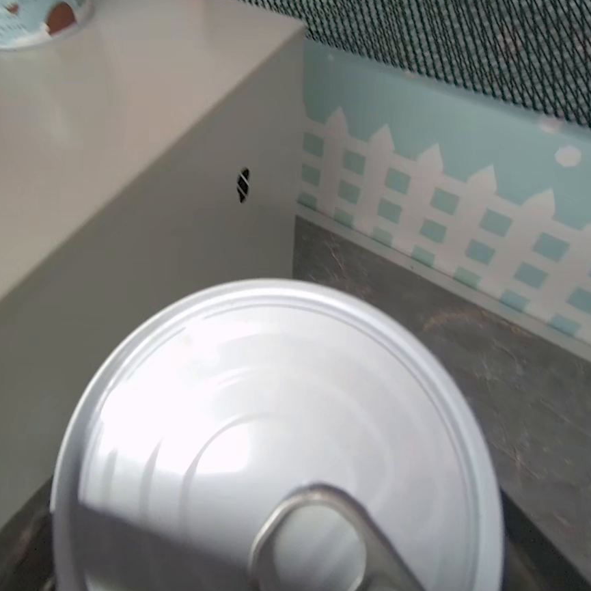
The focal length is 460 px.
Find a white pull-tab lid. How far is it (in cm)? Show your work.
Pixel: (268, 394)
Edge pixels: (56, 471), (492, 471)
Size in pixels = 492 - 56 = 436 px
True size ~ 7.1 cm
Depth = focal length * true size / size in pixels = 460 * 7.1 / 436 = 7.5 cm
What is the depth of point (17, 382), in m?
0.184
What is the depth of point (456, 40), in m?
0.255
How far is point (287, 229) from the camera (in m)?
0.394
